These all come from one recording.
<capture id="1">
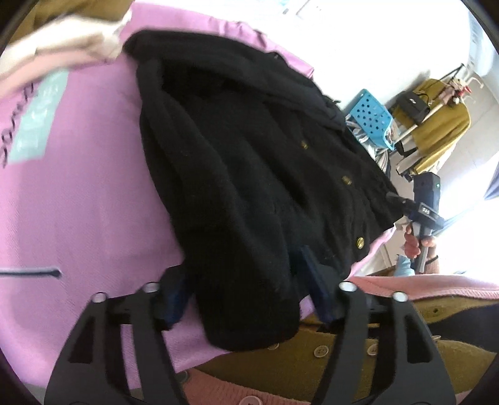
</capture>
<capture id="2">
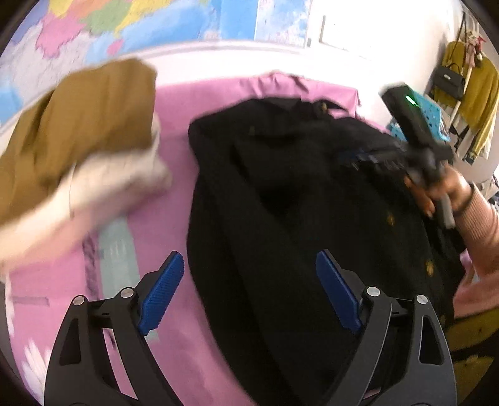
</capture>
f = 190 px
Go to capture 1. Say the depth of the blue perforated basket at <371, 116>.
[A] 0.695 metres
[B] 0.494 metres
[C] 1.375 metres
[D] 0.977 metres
[A] 0.695 metres
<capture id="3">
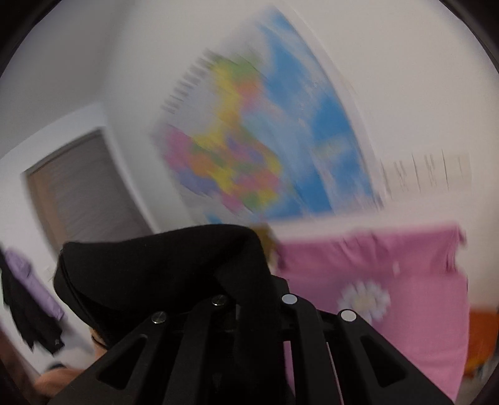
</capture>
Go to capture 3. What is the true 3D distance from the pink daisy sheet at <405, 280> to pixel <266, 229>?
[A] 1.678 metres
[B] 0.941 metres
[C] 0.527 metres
[C] 0.527 metres
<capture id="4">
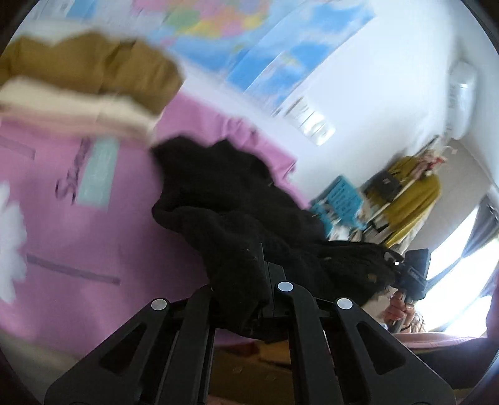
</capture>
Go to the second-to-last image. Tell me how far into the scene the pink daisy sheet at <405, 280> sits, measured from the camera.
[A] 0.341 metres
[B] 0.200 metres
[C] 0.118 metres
[A] 0.341 metres
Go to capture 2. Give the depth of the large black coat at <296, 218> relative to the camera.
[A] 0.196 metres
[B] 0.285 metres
[A] 0.196 metres
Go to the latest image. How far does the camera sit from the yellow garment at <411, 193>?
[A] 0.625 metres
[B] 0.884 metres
[B] 0.884 metres
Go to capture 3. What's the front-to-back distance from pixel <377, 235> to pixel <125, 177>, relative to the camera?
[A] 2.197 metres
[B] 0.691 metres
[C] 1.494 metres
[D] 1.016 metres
[D] 1.016 metres
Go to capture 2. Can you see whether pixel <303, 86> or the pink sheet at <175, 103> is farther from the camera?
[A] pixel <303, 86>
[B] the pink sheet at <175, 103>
[A] pixel <303, 86>
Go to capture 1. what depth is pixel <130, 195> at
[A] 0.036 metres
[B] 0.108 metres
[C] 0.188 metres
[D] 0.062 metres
[B] 0.108 metres
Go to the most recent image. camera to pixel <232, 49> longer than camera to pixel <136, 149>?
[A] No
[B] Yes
[B] Yes
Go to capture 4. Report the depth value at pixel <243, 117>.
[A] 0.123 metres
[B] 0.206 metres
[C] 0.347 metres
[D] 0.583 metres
[D] 0.583 metres
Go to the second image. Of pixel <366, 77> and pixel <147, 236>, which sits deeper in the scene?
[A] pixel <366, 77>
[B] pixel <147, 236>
[A] pixel <366, 77>
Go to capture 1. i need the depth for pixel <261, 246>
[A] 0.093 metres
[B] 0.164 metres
[A] 0.093 metres
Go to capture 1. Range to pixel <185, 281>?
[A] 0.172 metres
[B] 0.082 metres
[B] 0.082 metres
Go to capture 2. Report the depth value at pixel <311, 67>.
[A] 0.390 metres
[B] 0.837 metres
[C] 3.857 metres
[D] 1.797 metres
[A] 0.390 metres
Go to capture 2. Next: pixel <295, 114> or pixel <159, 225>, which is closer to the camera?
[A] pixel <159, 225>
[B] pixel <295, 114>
[A] pixel <159, 225>
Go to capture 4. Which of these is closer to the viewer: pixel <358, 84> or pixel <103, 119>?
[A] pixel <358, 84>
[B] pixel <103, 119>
[B] pixel <103, 119>
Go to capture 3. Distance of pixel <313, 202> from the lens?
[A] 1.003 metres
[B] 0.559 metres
[B] 0.559 metres
